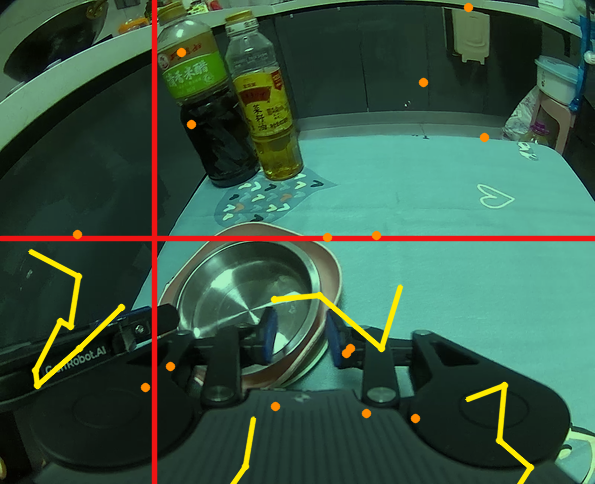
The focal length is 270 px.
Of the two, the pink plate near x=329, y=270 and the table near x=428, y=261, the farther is the table.
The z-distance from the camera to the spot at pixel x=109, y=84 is 28 centimeters.
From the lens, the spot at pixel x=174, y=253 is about 29 centimeters away.
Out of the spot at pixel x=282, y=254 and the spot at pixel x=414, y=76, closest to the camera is the spot at pixel x=282, y=254.
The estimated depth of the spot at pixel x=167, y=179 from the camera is 46 centimeters.
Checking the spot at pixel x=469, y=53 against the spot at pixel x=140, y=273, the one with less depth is the spot at pixel x=140, y=273.
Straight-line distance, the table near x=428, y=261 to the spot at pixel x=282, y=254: 13 centimeters.
